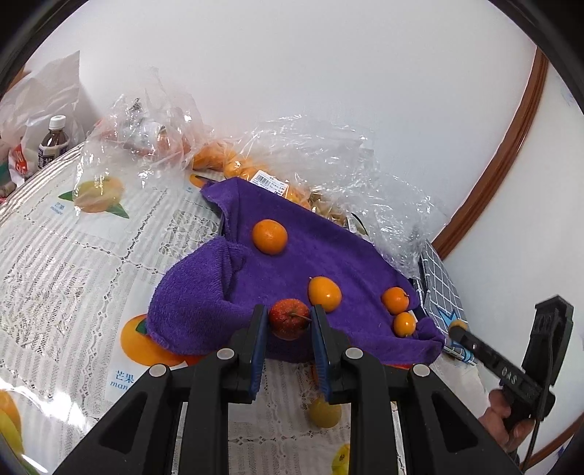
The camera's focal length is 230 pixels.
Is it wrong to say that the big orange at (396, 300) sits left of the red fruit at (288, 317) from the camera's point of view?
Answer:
yes
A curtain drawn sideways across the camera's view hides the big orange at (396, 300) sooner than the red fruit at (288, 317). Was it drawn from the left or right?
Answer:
right
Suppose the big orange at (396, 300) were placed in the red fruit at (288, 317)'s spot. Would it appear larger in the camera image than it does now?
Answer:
yes
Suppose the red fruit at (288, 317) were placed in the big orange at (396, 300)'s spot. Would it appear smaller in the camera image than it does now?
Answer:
yes
